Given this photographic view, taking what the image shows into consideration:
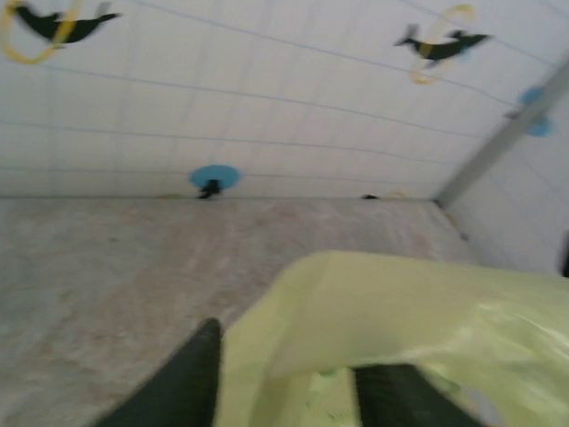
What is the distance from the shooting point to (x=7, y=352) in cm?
35.8

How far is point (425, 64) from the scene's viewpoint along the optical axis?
584mm

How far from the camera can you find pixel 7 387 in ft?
1.12

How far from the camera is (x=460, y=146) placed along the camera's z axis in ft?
2.66

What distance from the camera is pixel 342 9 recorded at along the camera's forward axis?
0.46 metres

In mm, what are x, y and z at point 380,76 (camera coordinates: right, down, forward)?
(152, -216, 570)

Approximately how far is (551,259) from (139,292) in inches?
31.37

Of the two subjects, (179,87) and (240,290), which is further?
(240,290)

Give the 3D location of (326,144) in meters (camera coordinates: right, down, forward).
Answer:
(0.075, -0.124, 0.647)

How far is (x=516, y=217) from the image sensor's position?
2.649ft

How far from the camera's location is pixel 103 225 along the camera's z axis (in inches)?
19.58

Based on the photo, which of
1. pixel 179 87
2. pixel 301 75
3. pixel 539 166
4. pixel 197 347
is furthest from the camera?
pixel 539 166

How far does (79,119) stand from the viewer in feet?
1.45

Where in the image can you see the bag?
[422,312]

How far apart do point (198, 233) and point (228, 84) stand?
0.22m

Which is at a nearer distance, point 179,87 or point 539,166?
point 179,87

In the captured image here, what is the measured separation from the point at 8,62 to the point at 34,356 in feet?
1.00

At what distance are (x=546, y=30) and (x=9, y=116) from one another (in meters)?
0.83
